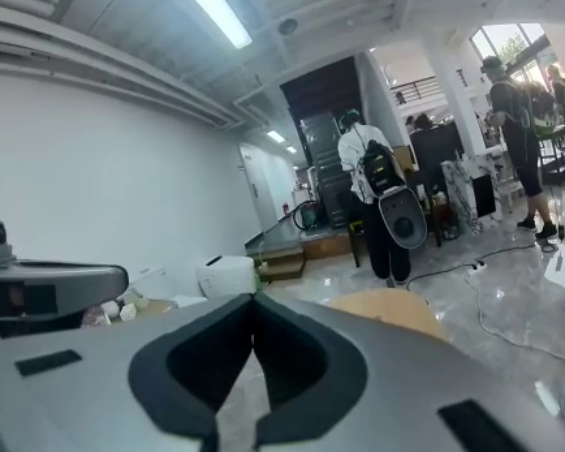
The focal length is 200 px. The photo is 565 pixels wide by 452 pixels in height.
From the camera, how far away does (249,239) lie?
3288 mm

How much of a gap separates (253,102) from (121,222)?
105.72 inches

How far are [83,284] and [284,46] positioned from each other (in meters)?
2.65

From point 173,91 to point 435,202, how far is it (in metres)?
3.34

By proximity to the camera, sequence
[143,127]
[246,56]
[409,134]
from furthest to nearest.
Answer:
[409,134] → [246,56] → [143,127]

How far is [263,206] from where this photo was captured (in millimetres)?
4204

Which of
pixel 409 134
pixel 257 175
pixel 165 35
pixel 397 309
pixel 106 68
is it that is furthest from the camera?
pixel 257 175

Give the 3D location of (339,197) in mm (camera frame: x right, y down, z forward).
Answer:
(767, -375, 2610)

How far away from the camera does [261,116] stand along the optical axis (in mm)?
3287

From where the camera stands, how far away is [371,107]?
2.83 m

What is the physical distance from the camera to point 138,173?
4.843 ft

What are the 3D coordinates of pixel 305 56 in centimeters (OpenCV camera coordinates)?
(37.3, -218.7, 202.9)

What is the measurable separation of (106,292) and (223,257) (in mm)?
2160

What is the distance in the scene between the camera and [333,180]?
2.62m

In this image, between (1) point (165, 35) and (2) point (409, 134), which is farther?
(2) point (409, 134)

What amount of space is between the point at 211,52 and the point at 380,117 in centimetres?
256.9

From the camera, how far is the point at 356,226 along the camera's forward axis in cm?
231.0

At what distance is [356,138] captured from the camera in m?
1.44

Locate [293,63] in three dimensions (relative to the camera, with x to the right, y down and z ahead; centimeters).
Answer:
(21.4, -213.0, 208.9)

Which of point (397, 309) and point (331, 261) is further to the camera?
point (331, 261)

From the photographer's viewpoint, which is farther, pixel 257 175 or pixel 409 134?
pixel 257 175

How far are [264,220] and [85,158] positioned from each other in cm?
333.2

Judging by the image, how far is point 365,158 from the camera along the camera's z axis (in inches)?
53.92
